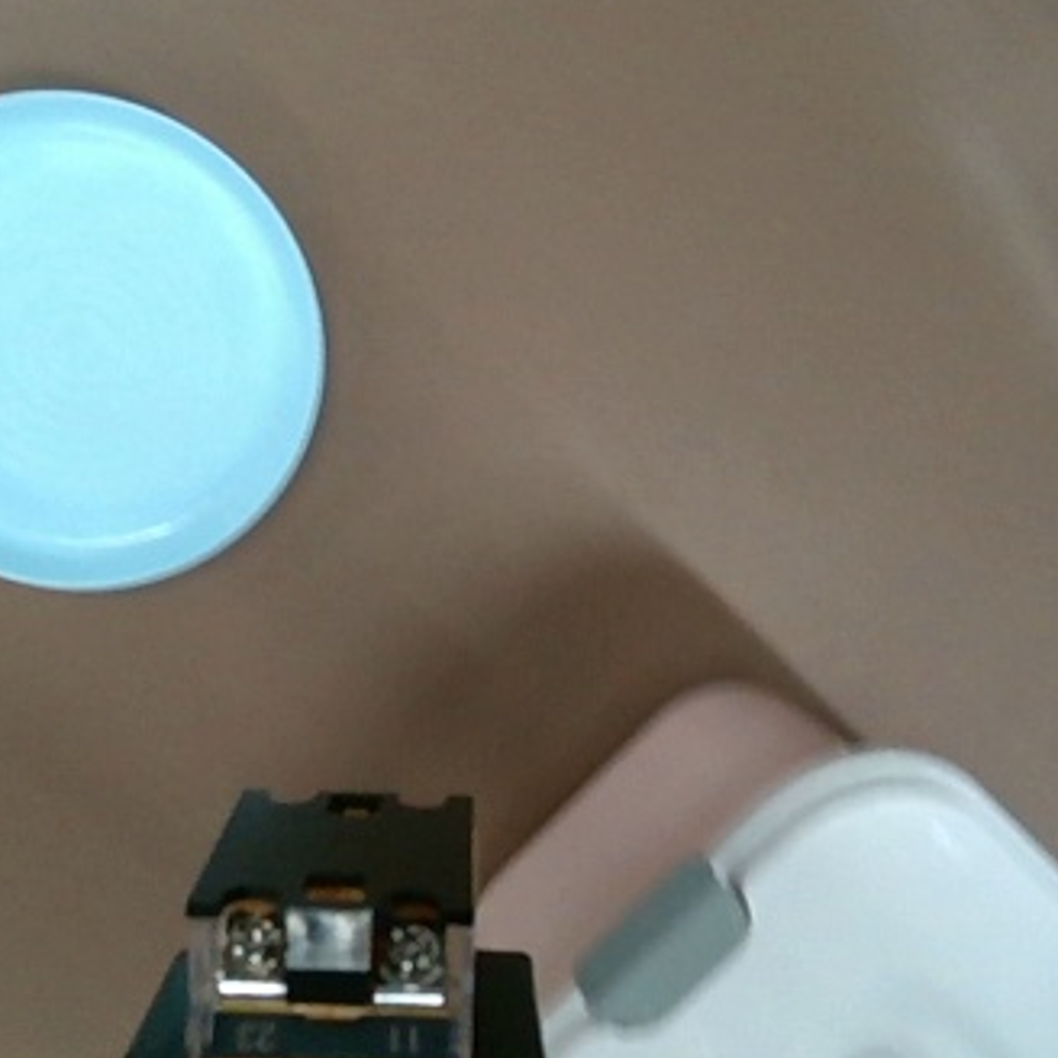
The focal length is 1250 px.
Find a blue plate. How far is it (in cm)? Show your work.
Position in the image: (69, 320)
Edge pixels: (67, 91), (67, 588)
Span in pixels = 588 - 91 = 497 px
Actual span: about 18.8 cm
Distance = focal length * actual span / span in pixels = 1250 * 18.8 / 497 = 47.3 cm
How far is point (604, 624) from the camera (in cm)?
57.2
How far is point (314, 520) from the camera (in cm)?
53.1
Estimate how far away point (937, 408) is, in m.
0.570
